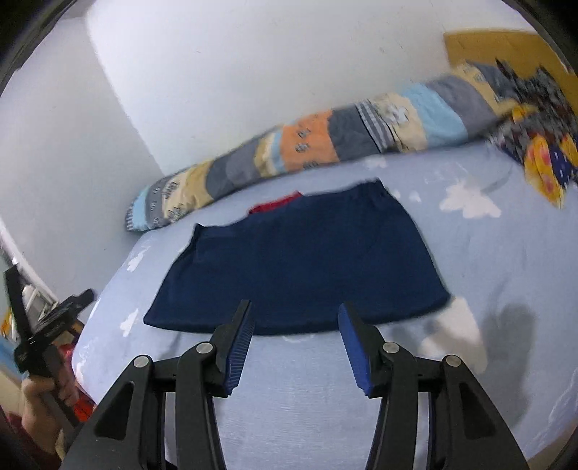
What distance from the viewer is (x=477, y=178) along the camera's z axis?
338 millimetres

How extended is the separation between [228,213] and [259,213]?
0.184 meters

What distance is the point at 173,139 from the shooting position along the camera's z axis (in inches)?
44.23

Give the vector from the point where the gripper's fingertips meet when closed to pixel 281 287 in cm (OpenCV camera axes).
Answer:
(-1.7, 2.5, 21.3)

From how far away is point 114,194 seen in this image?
900 mm

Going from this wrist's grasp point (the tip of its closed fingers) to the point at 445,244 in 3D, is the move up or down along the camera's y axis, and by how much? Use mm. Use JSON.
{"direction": "up", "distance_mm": 42}

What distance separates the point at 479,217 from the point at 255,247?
1.428 feet

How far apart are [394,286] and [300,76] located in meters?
1.089

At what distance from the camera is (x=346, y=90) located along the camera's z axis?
0.888m

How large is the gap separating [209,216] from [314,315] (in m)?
0.583

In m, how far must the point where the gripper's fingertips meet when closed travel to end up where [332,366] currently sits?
0.154

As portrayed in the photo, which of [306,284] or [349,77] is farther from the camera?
[349,77]

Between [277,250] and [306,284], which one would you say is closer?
[306,284]

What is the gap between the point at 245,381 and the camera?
0.256 metres

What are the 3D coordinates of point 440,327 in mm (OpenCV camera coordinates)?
(174, 92, 207)

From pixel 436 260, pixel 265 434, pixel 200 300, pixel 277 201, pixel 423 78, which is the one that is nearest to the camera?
pixel 265 434

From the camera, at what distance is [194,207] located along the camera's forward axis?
2.719 feet

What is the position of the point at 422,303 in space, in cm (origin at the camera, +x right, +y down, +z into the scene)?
(15.4, 6.4, 22.4)

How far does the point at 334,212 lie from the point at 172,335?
15.95 inches

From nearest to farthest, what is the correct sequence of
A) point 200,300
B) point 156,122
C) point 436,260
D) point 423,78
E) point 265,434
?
point 265,434
point 436,260
point 200,300
point 423,78
point 156,122

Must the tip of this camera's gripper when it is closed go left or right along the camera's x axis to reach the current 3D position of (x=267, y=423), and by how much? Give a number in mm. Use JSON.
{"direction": "left", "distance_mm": 30}

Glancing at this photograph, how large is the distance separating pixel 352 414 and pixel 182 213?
2.945 feet

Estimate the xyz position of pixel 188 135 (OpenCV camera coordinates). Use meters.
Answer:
(-0.624, -0.680, 1.107)

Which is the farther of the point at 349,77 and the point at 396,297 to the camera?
the point at 349,77

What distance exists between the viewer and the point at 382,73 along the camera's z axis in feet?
2.596

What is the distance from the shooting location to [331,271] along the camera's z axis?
1.077 feet

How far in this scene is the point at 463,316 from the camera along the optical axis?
0.198 meters
